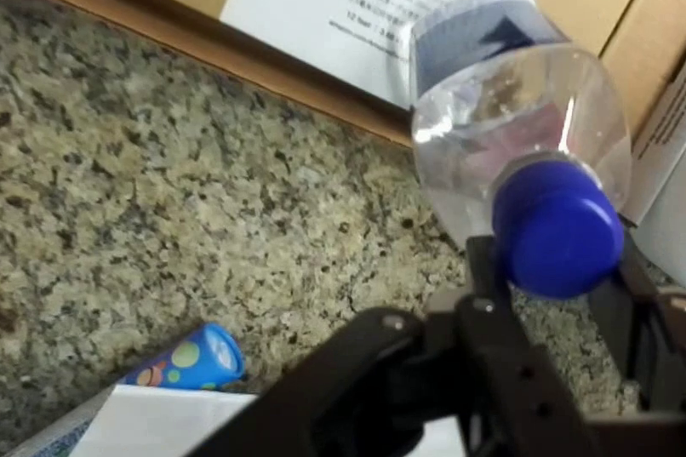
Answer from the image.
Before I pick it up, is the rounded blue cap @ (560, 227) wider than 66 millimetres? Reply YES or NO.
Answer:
NO.
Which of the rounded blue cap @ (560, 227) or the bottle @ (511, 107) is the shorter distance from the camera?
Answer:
The rounded blue cap.
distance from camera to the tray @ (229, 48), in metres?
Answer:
0.289 metres.
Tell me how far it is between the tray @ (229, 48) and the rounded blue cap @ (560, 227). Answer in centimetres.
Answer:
20.8 centimetres.
